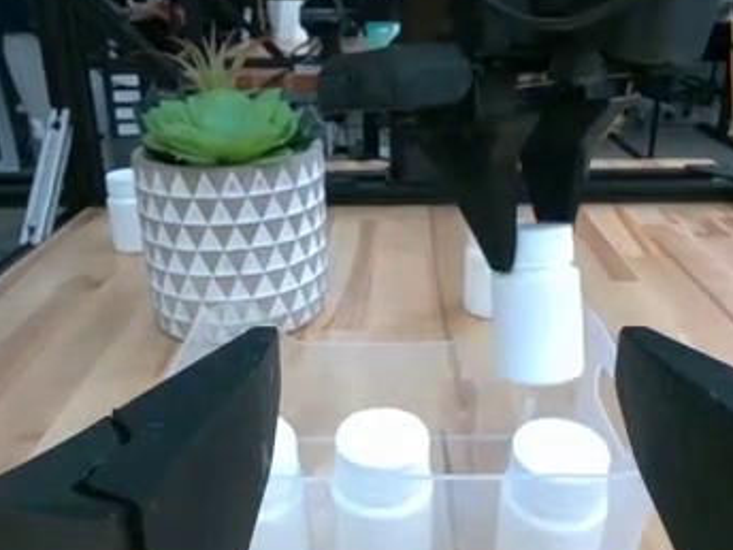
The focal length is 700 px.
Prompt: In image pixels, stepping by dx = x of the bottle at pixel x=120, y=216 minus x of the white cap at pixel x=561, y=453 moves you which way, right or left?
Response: left

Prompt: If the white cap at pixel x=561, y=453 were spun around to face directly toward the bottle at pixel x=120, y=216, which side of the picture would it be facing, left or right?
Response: left

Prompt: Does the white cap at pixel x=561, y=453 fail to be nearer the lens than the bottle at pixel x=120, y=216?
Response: no

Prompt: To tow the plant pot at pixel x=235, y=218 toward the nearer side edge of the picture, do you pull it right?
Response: no

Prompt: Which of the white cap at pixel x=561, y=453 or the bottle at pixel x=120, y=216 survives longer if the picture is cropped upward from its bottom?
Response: the bottle

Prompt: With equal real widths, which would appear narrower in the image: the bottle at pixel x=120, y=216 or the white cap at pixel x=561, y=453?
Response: the bottle

